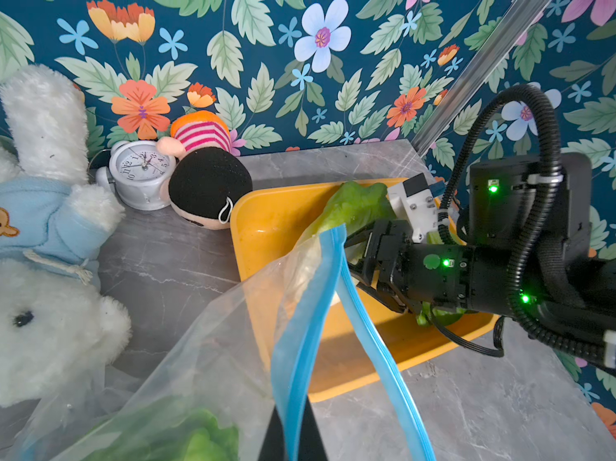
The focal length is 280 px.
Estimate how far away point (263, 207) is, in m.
0.384
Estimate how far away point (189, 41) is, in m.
0.335
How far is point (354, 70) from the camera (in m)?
0.457
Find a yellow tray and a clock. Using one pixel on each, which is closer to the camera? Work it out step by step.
Yellow tray: at (273, 215), depth ≈ 40.3 cm
Clock: at (138, 168), depth ≈ 36.3 cm
Comparison: 36.3 < 40.3
Closer to the camera: clock
